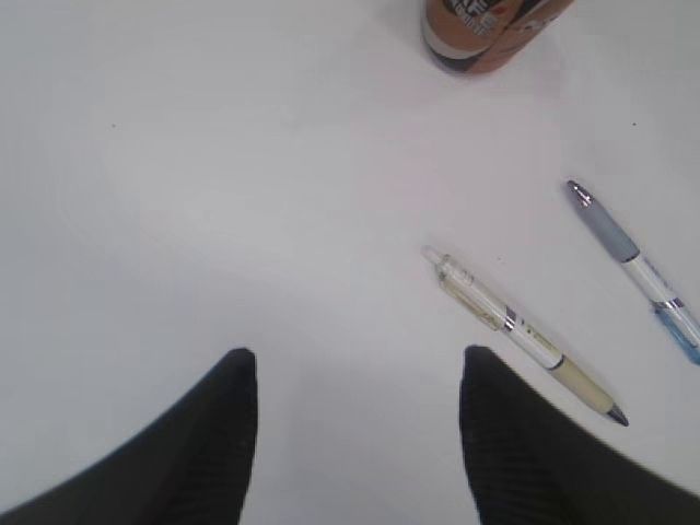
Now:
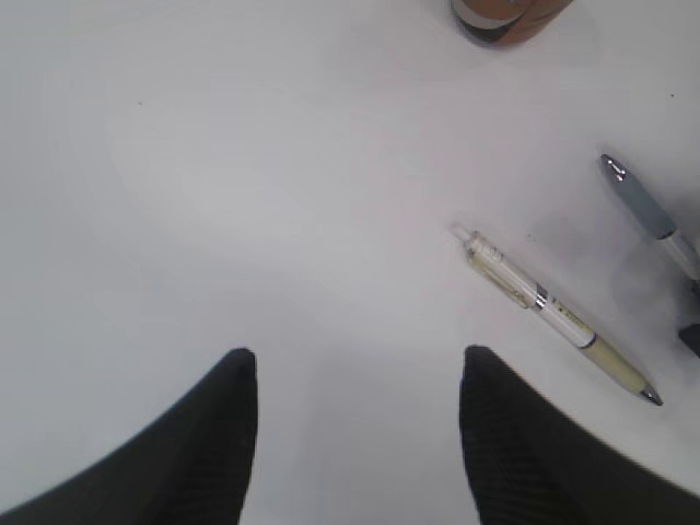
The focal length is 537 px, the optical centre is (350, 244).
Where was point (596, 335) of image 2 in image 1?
[564, 356]
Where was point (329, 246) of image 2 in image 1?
[303, 269]
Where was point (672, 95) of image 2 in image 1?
[634, 125]
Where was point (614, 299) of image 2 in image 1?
[580, 321]
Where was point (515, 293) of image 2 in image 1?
[485, 315]
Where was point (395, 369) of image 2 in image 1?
[368, 391]
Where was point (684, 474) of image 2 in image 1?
hidden
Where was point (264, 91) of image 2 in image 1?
[239, 115]
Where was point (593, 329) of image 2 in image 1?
[560, 351]
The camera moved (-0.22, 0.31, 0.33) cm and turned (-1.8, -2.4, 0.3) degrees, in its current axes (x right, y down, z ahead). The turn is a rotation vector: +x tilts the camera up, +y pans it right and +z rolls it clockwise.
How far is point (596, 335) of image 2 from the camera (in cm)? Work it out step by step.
Same point in image 1: (564, 356)
Lens distortion: small
Without the rotation = (564, 356) rotated by (1.8, 2.4, -0.3) degrees = (590, 339)
Disparity in x = 590 - 596 = -6 px, too small to triangulate
Depth ≈ 28.8 cm
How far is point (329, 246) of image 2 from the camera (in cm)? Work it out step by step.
Same point in image 1: (303, 269)
Lens distortion: small
Without the rotation = (303, 269) rotated by (1.8, 2.4, -0.3) degrees = (326, 252)
Disparity in y = 252 - 246 = 6 px, too small to triangulate
Depth ≈ 27.9 cm
